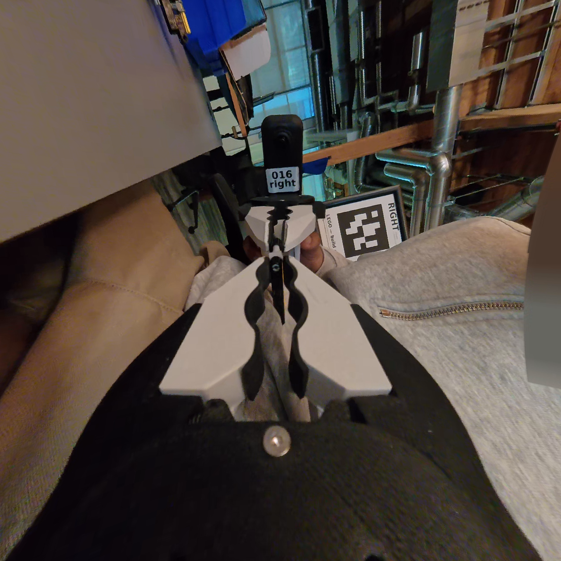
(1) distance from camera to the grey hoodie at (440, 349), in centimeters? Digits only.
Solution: 17.7
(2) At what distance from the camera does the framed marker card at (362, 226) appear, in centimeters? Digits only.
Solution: 78.9
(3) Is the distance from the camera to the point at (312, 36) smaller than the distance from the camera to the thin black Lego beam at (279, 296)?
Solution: No.
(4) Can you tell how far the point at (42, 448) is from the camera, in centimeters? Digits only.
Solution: 7.6
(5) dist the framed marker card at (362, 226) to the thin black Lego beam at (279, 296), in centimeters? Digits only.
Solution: 72.1
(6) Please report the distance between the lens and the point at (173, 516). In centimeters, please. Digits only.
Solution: 4.0
